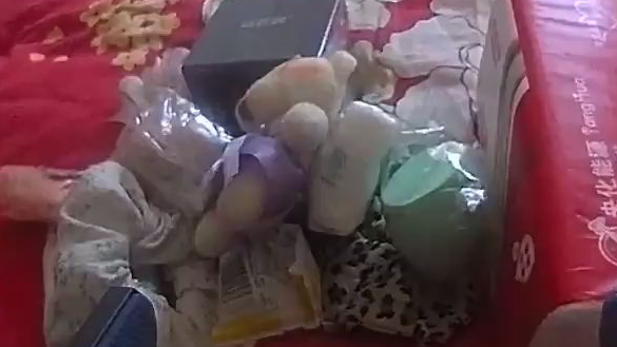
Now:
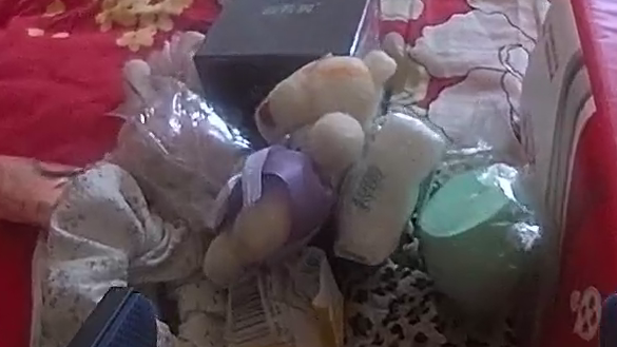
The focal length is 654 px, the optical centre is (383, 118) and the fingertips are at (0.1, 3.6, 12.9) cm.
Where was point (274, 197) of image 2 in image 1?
[250, 173]
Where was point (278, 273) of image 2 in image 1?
[261, 250]
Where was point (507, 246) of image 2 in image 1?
[456, 209]
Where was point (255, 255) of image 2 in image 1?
[236, 226]
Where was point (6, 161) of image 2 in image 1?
[17, 170]
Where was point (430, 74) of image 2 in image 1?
[397, 75]
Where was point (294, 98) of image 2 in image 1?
[269, 95]
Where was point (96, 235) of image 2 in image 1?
[101, 221]
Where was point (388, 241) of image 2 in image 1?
[355, 214]
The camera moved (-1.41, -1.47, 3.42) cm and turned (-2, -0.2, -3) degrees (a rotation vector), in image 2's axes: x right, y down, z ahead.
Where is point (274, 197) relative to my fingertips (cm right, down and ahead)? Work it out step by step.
Match in image 1: (250, 173)
Lens distortion: small
With the camera's turn undone = (250, 173) rotated by (2, 0.2, 3) degrees = (251, 143)
Disparity in y = 143 − 197 = -54 px
Pixels from centre = 143 − 118 = 25 px
Depth = (focal length × move down − pixels from centre × move ahead) / disparity = (654 × (-1.47) − 25 × 3.42) / (-54) = (-961.38 − 85.5) / (-54) = -1046.88 / (-54) = 19.4 cm
Right of the camera = (x − centre x) × depth / focal length = (274 − 383) × 19.4 / 654 = -3.2 cm
Down from the camera = (y − centre y) × depth / focal length = (197 − 118) × 19.4 / 654 = 2.3 cm
From the fingertips = (right, down, depth) − fingertips = (-3.2, 2.3, 19.4) − (0.1, 3.6, 12.9) = (-3.3, -1.3, 6.5) cm
If I closed now, would that point be between the fingertips? no
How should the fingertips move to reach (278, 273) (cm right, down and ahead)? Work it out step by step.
Match in image 1: (261, 250)
Lens distortion: small
With the camera's turn undone = (261, 250) rotated by (2, 0.2, 3) degrees = (258, 220)
Disparity in y = 220 − 273 = -53 px
Pixels from centre = 220 − 118 = 102 px
Depth = (focal length × move down − pixels from centre × move ahead) / disparity = (654 × (-1.47) − 102 × 3.42) / (-53) = (-961.38 − 348.84) / (-53) = -1310.22 / (-53) = 24.7 cm
Right of the camera ≈ -4.1 cm
Down from the camera ≈ 6.0 cm
From the fingertips = (right, down, depth) − fingertips = (-4.1, 6.0, 24.7) − (0.1, 3.6, 12.9) = (-4.2, 2.4, 11.8) cm
If I closed now, would that point be between the fingertips? no
